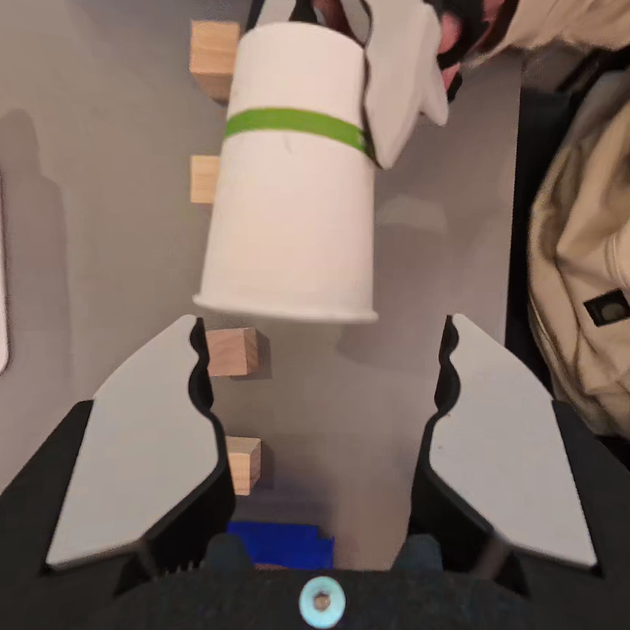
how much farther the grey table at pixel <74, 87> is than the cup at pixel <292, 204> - 23 centimetres
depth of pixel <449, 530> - 7 centimetres
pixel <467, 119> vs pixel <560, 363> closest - Pixel <467, 119>
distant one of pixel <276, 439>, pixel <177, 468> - Pixel <276, 439>
